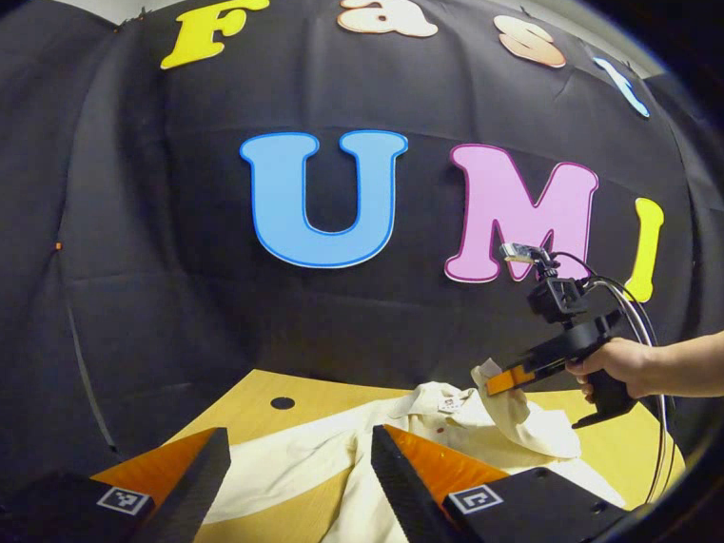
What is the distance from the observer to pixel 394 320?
661mm

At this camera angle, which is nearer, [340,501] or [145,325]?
[340,501]

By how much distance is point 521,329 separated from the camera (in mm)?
635

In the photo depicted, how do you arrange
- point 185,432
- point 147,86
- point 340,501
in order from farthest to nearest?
point 147,86 → point 185,432 → point 340,501

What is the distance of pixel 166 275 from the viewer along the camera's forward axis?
67.0cm

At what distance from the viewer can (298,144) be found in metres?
0.563

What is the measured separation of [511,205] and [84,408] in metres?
1.147

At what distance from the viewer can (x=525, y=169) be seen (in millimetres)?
536

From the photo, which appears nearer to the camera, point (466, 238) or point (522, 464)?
point (522, 464)

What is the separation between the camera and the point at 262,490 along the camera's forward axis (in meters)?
0.330

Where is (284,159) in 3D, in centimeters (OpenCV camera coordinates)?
(-14.8, -26.6, 57.3)

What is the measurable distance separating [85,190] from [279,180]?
1.606 ft

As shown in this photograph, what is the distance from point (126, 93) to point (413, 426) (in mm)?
1166

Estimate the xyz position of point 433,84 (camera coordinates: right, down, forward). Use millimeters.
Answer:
(174, -442, 512)

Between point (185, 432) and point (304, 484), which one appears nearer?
point (304, 484)

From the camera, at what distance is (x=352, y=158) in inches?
22.38

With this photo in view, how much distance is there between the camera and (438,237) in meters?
0.595

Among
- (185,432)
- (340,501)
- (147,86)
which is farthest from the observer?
(147,86)

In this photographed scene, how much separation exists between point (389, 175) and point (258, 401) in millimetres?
627

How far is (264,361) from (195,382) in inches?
9.81

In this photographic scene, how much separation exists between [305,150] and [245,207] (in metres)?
0.193

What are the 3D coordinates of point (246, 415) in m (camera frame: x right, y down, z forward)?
(-0.236, 0.353, 0.551)

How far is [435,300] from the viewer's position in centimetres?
63.5
